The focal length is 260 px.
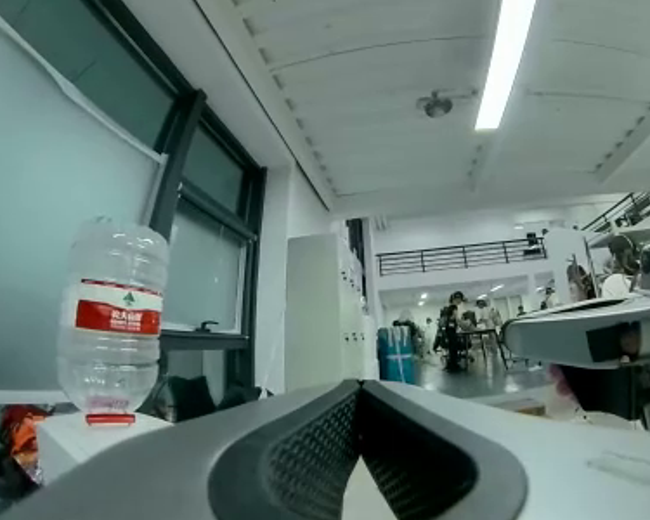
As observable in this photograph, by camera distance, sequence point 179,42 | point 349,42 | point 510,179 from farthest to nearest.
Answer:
1. point 510,179
2. point 349,42
3. point 179,42

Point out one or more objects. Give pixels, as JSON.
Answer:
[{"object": "bottle", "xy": [113, 314]}]

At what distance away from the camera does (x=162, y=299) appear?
59.2 cm

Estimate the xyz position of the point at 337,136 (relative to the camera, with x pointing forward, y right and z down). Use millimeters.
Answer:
(2285, 96, -1148)

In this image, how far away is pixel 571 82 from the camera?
1284 mm

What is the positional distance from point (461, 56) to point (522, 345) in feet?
6.858

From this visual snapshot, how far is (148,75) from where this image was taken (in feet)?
3.972

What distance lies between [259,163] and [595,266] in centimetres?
399.8

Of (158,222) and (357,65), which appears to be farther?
(357,65)

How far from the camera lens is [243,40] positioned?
1331mm

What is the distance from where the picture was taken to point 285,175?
2.227 metres

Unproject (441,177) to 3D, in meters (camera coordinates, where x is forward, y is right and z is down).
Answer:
(2.860, 1.376, -0.998)

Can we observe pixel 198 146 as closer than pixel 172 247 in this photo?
No

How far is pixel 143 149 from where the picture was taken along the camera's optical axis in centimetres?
116.2

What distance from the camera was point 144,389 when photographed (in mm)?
513

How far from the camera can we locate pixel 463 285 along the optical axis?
5.215m

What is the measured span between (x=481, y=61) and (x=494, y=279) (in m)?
4.901

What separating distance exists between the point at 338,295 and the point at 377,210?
1721 mm
